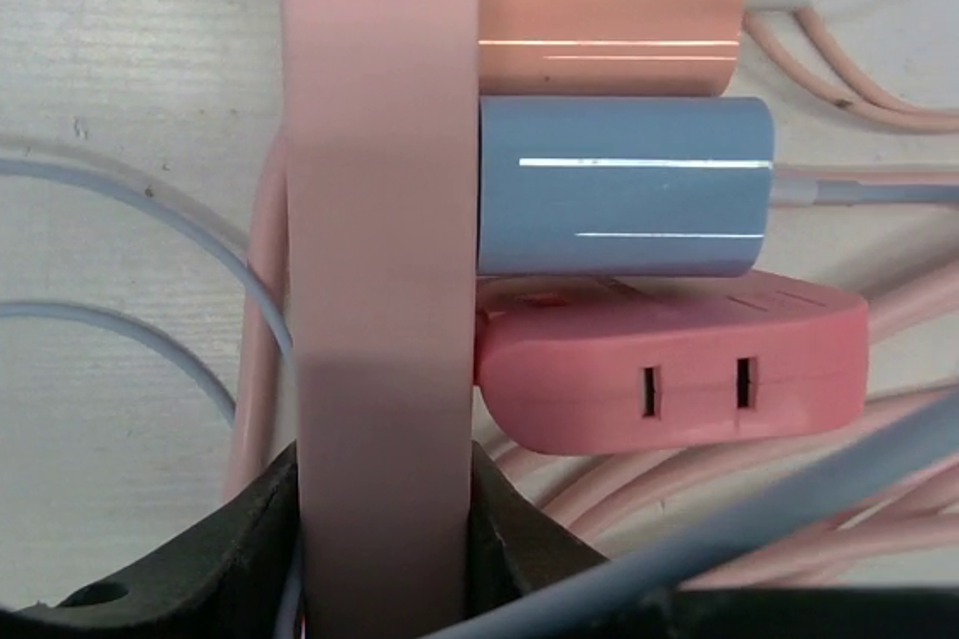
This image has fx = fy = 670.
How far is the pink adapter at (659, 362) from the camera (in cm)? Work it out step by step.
True size ≈ 5.3 cm
Endpoints: (477, 379), (867, 344)
Size in pixels = √((867 − 477)² + (379 − 344)²) = 392 px
Distance = focal length × true size / size in pixels = 670 × 5.3 / 392 = 9.1 cm
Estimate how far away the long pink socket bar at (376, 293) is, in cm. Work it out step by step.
True size ≈ 2.6 cm
Endpoints: (292, 293), (474, 293)
Size in pixels = 474 − 292 = 182 px
Distance = focal length × true size / size in pixels = 670 × 2.6 / 182 = 9.6 cm
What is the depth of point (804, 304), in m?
0.09
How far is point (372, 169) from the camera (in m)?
0.09
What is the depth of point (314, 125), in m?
0.09
